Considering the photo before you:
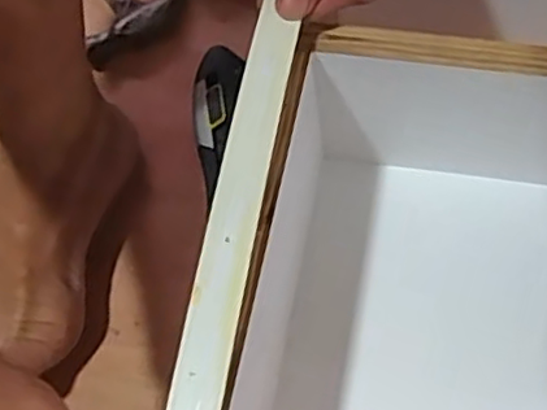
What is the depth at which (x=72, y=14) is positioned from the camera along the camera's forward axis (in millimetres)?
412

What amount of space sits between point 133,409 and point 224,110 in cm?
20.5

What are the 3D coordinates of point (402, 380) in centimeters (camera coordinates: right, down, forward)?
(7.7, 10.4, 45.0)

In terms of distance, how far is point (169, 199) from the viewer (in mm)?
537

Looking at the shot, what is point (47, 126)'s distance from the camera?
452 mm

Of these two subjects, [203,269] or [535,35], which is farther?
[535,35]

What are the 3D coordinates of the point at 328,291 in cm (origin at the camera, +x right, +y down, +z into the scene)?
(3.5, 5.4, 47.9)

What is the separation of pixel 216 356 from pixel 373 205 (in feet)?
0.643

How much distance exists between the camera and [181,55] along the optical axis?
0.591m

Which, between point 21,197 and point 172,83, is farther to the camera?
point 172,83

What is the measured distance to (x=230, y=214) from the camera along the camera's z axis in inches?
13.93

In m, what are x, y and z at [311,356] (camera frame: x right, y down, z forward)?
(0.024, 0.091, 0.463)

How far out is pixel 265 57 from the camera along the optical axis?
387mm

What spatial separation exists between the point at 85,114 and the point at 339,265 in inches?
7.15

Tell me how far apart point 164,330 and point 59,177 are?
0.117m

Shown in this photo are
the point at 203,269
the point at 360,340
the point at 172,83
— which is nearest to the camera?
the point at 203,269

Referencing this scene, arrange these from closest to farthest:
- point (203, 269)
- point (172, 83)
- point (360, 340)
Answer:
point (203, 269), point (360, 340), point (172, 83)

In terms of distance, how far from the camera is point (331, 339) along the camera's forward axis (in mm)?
464

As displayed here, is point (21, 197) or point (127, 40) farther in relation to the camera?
point (127, 40)

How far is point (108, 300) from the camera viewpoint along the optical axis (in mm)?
513

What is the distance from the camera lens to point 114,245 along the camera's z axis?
52.3cm

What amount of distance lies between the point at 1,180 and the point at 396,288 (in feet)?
0.812

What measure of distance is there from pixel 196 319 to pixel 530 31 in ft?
1.021
